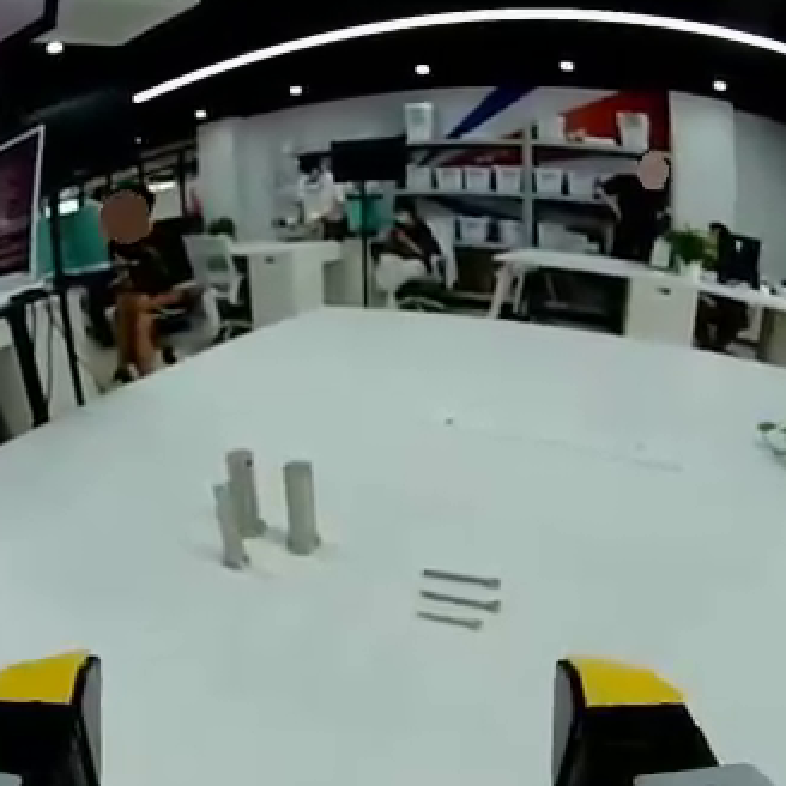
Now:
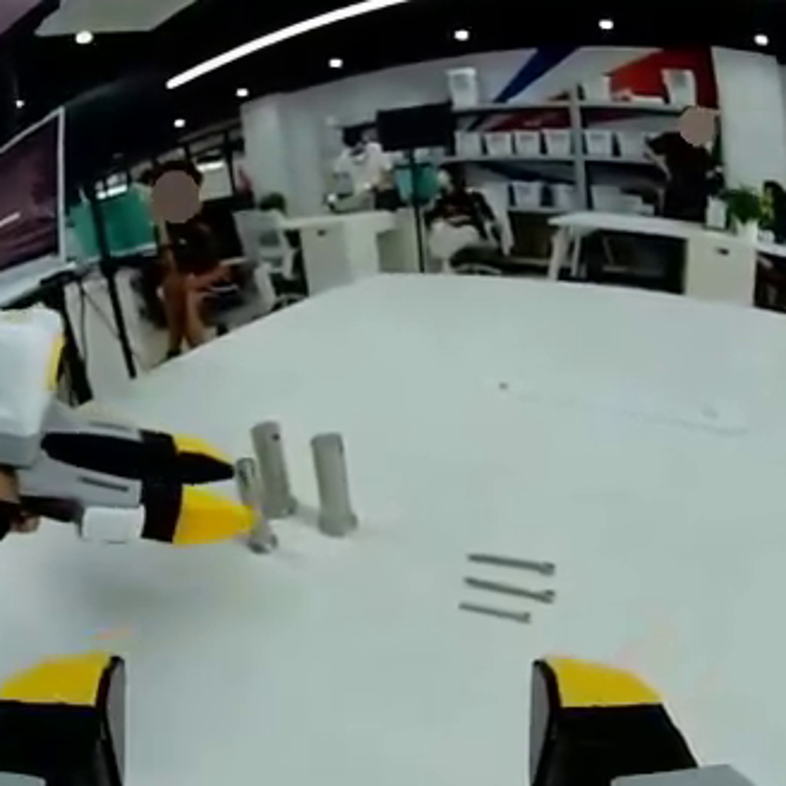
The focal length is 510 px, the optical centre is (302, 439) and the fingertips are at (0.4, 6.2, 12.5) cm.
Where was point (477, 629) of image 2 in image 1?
[431, 637]
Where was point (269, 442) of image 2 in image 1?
[243, 467]
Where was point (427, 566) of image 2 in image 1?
[385, 581]
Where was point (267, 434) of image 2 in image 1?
[241, 461]
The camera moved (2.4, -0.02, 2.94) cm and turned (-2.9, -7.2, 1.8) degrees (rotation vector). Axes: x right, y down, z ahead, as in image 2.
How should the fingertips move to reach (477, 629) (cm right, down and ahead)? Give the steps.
Same point in image 1: (431, 637)
Lens distortion: too large to triangulate
Depth ≈ 23.6 cm
Right of the camera ≈ 8.9 cm
Down from the camera ≈ 9.7 cm
From the fingertips = (right, down, depth) − fingertips = (8.9, 9.7, 23.6) − (0.4, 6.2, 12.5) = (8.5, 3.5, 11.1) cm
Between the fingers? no
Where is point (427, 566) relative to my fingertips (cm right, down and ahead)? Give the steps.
Same point in image 1: (385, 581)
Lens distortion: small
Without the rotation = (385, 581) rotated by (2.9, 7.2, -1.8) degrees = (455, 554)
Parallax in x = 455 − 427 = 28 px
Pixels from centre = 455 − 302 = 153 px
Depth = (focal length × move right − pixels from centre × move ahead) / parallax = (510 × 2.4 − 153 × 2.94) / 28 = (1224 − 449.82) / 28 = 774.18 / 28 = 27.6 cm
Right of the camera ≈ 7.1 cm
Down from the camera ≈ 7.2 cm
From the fingertips = (right, down, depth) − fingertips = (7.1, 7.2, 27.6) − (0.4, 6.2, 12.5) = (6.7, 1.0, 15.1) cm
Between the fingers? no
